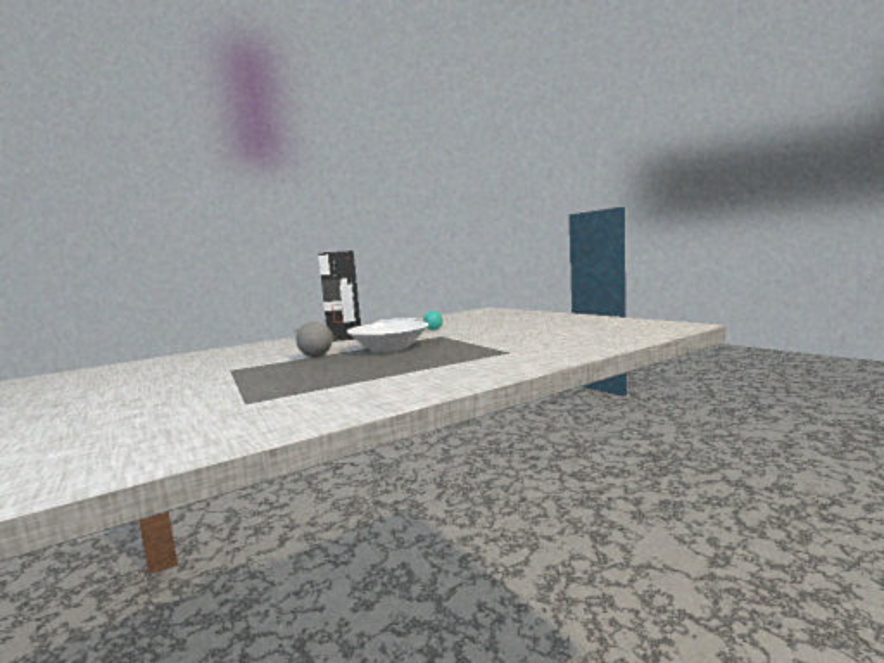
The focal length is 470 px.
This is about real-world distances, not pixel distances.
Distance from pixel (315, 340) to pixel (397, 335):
0.13 metres
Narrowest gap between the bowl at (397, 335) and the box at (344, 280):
0.07 metres
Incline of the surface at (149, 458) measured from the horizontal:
0°
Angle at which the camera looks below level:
9°
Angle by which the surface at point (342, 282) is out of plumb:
0°
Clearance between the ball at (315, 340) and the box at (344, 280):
0.11 metres
